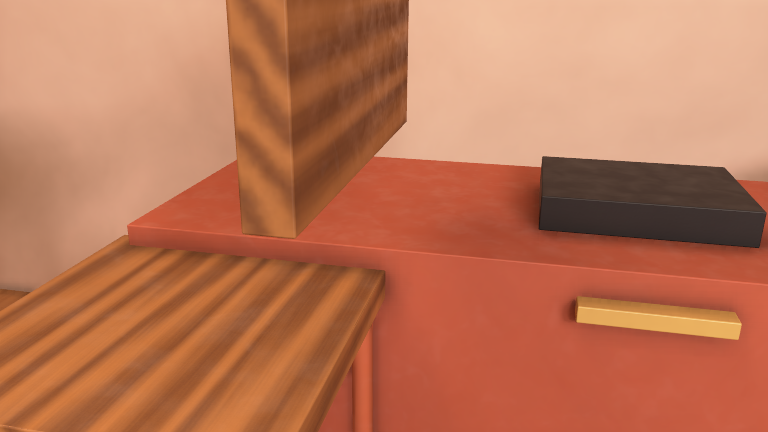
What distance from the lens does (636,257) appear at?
84.0 cm

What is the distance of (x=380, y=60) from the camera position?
2.166ft

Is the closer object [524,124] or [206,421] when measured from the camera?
[206,421]

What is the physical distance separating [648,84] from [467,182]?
496 millimetres

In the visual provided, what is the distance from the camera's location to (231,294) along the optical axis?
0.803 metres

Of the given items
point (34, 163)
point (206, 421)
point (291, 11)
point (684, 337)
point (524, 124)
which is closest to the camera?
point (291, 11)

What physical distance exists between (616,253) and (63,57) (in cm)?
139.3

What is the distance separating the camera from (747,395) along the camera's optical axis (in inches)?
32.20

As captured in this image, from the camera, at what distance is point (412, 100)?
1.475 meters

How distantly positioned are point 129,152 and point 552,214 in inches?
45.74

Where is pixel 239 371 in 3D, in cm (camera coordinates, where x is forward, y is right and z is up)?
(64.7, -13.9, -15.0)

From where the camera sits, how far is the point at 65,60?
5.353 feet

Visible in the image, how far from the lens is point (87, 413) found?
0.584 metres

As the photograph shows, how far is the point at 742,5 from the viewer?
1275 mm

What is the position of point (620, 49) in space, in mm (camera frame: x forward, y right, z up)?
(1348, 474, 334)

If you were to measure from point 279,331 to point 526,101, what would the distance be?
0.893 m

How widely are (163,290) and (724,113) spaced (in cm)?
112.5

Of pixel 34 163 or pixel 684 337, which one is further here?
pixel 34 163

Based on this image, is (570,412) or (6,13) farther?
(6,13)

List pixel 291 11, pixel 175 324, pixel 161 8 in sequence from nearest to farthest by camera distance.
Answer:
pixel 291 11 → pixel 175 324 → pixel 161 8

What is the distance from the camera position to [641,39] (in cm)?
133.3

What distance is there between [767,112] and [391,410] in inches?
38.00

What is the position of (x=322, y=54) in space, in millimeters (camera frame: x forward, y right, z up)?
(482, -44, 116)
